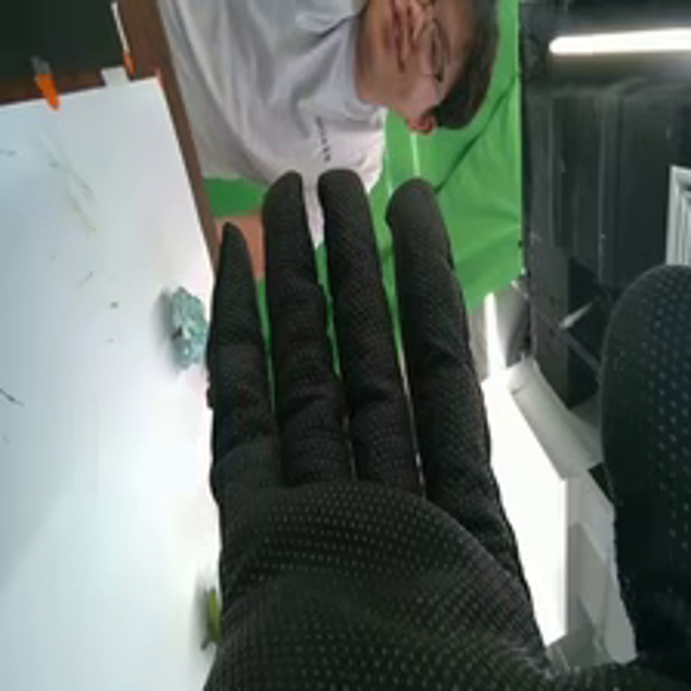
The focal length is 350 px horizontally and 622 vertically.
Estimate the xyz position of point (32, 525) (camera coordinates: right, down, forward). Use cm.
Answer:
(-14.9, 4.8, 16.3)

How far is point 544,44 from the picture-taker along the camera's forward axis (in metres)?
1.92

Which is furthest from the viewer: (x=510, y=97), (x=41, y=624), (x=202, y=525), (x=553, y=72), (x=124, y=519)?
(x=553, y=72)

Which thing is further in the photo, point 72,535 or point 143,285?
point 143,285

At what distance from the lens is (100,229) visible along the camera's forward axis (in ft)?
0.80

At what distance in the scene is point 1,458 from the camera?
155 millimetres

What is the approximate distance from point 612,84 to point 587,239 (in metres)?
0.46

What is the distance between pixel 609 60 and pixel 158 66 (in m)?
1.96

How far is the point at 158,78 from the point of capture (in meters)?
0.38

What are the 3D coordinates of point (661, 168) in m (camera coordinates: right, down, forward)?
(1.358, -0.428, 1.502)

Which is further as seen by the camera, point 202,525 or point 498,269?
point 498,269

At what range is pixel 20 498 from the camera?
0.16 metres

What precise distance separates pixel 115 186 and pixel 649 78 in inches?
78.47

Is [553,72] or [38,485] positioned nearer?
[38,485]

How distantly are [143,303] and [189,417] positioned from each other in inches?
2.92

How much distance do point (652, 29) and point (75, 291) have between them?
77.81 inches

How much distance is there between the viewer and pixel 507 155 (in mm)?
1279

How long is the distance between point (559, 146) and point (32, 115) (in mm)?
2287

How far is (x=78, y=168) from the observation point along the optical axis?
0.23 meters

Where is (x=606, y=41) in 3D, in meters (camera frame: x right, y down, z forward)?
(1.154, -0.762, 1.550)

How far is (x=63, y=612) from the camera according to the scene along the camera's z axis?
0.557ft

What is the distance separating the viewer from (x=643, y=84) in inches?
59.40

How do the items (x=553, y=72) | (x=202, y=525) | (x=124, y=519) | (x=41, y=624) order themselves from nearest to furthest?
(x=41, y=624) < (x=124, y=519) < (x=202, y=525) < (x=553, y=72)
